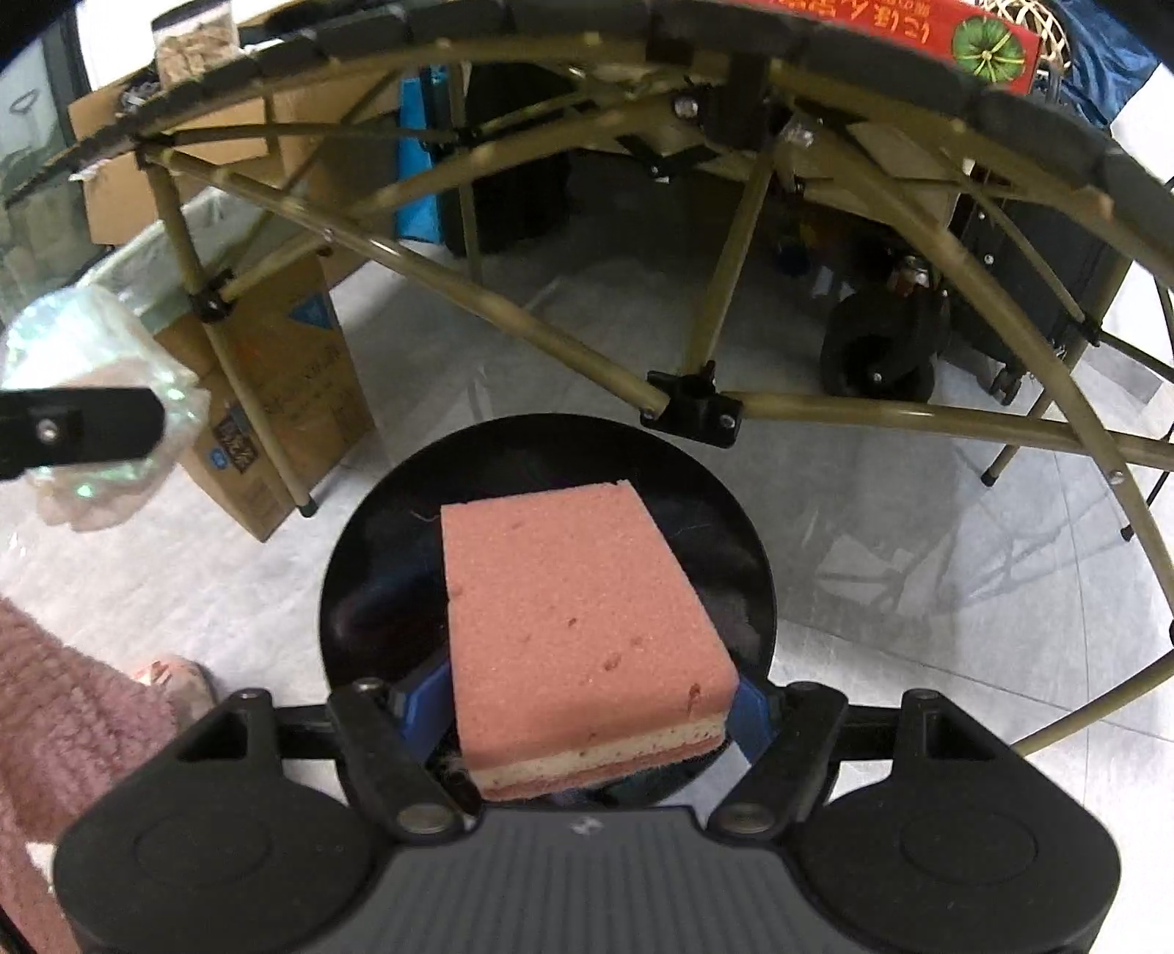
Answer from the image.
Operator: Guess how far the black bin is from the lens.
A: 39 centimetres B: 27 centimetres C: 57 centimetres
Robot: B
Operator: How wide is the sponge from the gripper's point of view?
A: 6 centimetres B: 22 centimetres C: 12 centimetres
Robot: A
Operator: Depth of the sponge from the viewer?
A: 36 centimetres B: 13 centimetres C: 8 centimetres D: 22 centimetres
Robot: B
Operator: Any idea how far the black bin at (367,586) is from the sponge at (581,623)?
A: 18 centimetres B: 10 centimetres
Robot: A
